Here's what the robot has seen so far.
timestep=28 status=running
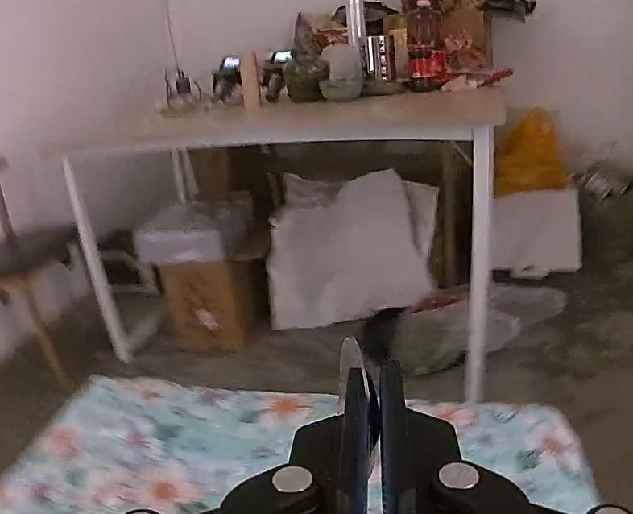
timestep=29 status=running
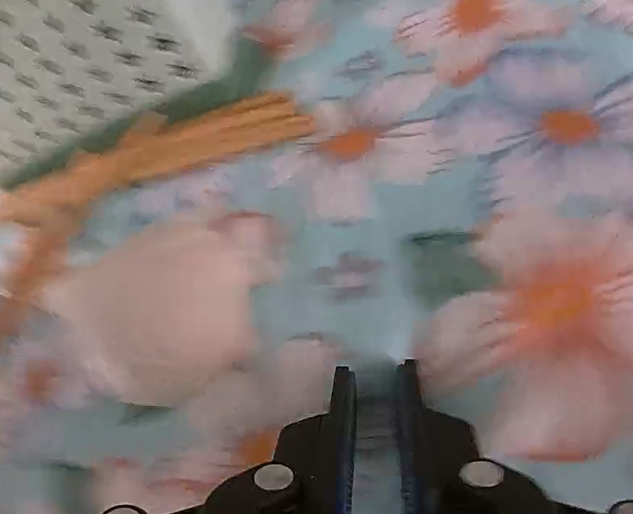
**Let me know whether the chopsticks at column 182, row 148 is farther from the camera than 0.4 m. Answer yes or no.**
No.

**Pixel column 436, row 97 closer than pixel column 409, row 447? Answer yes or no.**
No.

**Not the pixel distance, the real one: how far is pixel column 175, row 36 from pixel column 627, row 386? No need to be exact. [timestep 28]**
2.6 m.

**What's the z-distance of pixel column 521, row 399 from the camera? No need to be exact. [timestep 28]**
1.2 m.

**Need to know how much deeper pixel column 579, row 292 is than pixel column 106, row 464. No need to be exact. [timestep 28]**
1.1 m.

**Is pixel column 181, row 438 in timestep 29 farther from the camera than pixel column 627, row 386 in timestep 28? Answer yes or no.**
No.

